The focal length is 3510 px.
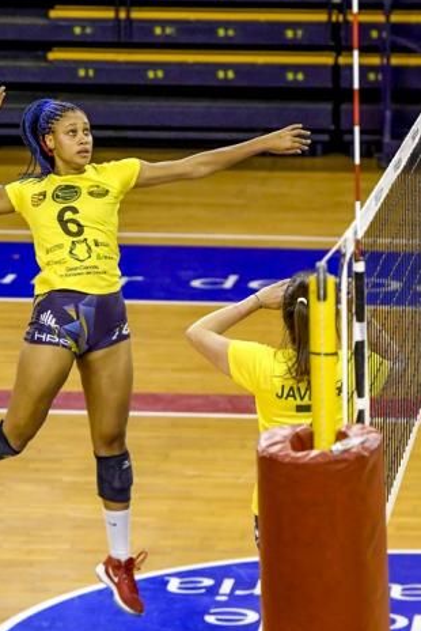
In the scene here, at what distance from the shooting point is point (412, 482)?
61.7 ft

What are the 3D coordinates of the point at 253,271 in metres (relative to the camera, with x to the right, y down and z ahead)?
(0.34, -0.35, 27.70)

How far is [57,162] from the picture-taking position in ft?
48.4

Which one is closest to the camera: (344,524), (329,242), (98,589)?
(344,524)

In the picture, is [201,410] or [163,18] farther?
[163,18]

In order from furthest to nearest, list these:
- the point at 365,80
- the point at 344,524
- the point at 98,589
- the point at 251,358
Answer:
1. the point at 365,80
2. the point at 98,589
3. the point at 251,358
4. the point at 344,524

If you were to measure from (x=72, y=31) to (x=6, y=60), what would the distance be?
0.91 metres

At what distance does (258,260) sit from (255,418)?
24.6 feet

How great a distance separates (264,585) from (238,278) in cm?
1715

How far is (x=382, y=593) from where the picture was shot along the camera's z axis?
33.6ft

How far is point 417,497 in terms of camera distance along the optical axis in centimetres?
1833

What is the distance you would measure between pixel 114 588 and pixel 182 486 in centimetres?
379

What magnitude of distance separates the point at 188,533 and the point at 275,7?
19.6m

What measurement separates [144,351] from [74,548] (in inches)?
269

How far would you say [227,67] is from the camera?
117ft

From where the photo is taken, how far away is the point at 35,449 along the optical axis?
19.9 metres

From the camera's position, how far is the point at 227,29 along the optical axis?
118 ft

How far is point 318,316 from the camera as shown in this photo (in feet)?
33.0

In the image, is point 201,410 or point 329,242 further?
point 329,242

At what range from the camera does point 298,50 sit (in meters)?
36.3

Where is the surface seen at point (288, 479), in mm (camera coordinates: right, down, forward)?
(220, 460, 9879)

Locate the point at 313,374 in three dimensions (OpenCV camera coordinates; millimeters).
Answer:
(295, 170, 10095)

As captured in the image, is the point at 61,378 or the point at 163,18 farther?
the point at 163,18
